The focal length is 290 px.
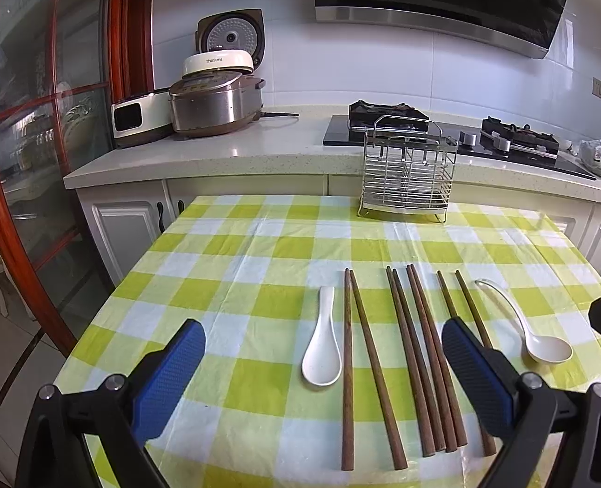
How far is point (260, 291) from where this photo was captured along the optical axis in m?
0.356

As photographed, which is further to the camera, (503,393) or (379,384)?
(379,384)

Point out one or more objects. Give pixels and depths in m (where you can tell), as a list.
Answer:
- gas hob [464, 135]: 0.553 m
- wire utensil rack [406, 174]
- small white spoon [322, 345]: 0.268 m
- green-and-white checked tablecloth [250, 288]: 0.359 m
- white counter [232, 153]: 0.568 m
- larger white ladle spoon [548, 350]: 0.211 m

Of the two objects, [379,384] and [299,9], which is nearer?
[379,384]

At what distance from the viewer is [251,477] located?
0.167 meters

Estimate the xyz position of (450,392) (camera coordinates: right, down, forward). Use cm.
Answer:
(13.4, 13.8, 21.1)

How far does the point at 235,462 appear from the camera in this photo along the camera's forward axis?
178mm

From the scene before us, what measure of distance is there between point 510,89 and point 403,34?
1.642 ft

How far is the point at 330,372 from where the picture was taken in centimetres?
23.7

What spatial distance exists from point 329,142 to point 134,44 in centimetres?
106.5

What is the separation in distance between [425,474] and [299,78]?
1147mm

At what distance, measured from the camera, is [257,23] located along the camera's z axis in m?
0.798

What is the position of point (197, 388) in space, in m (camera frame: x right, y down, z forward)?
(-0.101, 0.138, 0.238)

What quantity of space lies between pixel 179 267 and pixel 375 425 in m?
0.337

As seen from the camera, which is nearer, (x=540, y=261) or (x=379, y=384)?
(x=379, y=384)

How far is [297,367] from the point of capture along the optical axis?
0.848 ft

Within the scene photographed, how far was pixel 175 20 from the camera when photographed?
0.849m

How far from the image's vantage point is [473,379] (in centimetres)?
7.6
